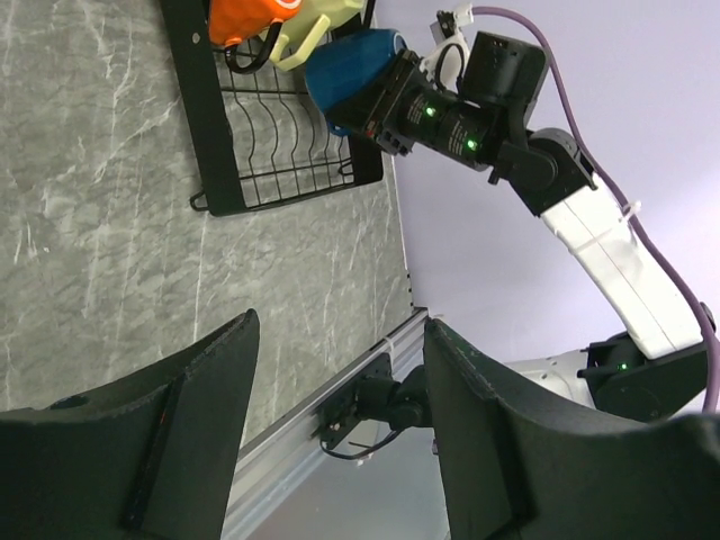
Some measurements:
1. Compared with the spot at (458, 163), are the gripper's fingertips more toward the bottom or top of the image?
Bottom
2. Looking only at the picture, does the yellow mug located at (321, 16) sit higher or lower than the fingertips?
Higher
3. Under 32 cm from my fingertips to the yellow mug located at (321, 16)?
Nope
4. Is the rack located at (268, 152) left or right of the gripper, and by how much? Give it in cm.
10.7 to the left
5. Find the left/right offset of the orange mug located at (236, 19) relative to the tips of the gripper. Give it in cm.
10.9 to the left
